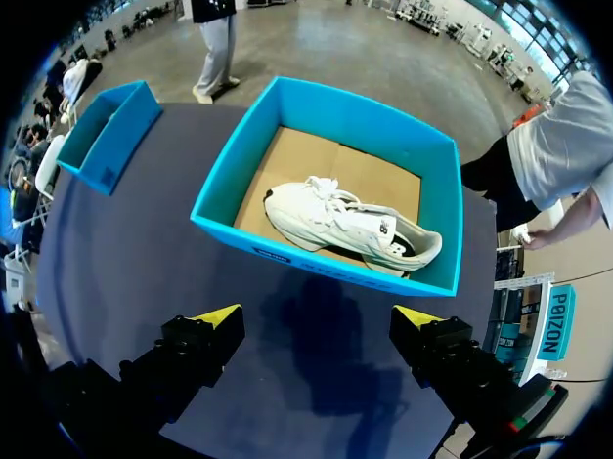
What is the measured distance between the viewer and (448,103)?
1741mm

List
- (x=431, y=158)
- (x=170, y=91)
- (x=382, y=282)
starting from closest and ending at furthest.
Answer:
(x=382, y=282) < (x=431, y=158) < (x=170, y=91)

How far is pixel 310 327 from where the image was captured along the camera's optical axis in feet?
1.09

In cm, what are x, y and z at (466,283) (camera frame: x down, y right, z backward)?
(12.9, 38.1, -36.9)

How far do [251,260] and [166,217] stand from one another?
0.22m

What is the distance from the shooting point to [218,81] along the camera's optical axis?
1.31m

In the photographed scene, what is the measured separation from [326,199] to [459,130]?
2370 mm

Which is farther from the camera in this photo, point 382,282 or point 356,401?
point 356,401

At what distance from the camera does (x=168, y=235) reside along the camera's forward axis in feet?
1.16

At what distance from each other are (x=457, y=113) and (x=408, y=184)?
2.43 m

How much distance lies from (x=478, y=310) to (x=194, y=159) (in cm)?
78.2

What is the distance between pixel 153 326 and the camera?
300mm

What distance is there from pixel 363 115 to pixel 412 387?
22.47 inches

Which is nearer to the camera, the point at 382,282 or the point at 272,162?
the point at 382,282

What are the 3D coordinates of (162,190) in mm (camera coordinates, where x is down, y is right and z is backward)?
(-89, -326, -378)

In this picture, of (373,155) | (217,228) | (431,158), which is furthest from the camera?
(373,155)

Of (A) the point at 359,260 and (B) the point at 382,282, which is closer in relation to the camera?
(B) the point at 382,282

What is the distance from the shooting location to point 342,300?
348 mm

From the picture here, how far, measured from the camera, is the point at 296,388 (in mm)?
296

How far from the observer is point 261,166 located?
40.0 cm

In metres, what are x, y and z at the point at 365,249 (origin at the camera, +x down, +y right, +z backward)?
(0.029, 0.085, -0.290)

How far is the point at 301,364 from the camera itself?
1.020 feet

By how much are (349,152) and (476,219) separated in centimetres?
39.2
